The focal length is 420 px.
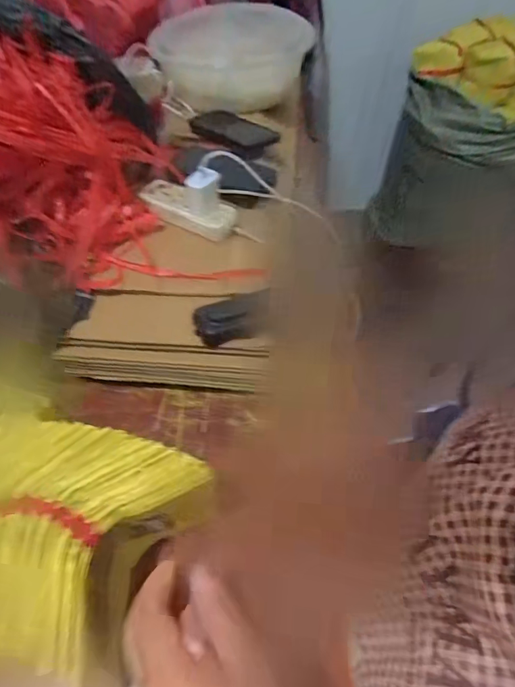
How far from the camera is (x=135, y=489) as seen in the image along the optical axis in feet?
0.990

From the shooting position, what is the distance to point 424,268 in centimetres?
191.9

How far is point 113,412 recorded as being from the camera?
485mm

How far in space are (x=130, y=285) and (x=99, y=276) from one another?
1.62 inches

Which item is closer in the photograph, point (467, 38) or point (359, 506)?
point (359, 506)

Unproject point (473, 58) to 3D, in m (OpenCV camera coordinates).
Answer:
(0.602, -0.811, 1.397)

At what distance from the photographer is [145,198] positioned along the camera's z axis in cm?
59.8

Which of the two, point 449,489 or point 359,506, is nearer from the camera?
point 449,489

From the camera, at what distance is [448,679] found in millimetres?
187

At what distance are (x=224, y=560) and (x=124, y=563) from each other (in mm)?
99

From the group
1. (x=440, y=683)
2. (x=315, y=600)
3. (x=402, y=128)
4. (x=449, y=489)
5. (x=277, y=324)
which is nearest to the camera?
(x=440, y=683)

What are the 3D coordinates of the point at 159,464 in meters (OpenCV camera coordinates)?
(-0.079, 0.096, 0.314)

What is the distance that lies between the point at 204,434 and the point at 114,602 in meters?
0.194

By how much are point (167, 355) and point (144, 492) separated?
197 mm

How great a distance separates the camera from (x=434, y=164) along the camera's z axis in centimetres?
145.2

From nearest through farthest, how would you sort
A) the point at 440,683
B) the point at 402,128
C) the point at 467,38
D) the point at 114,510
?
the point at 440,683 < the point at 114,510 < the point at 402,128 < the point at 467,38

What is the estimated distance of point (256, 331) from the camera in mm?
472

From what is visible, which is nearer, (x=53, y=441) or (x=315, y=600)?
(x=53, y=441)

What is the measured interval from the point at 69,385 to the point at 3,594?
0.273 m

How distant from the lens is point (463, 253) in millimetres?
1845

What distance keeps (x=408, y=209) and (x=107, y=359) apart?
1.429 m

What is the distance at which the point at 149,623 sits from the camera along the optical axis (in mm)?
207

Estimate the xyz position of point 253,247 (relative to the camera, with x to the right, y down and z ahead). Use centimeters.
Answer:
(-1.3, -12.4, 58.2)
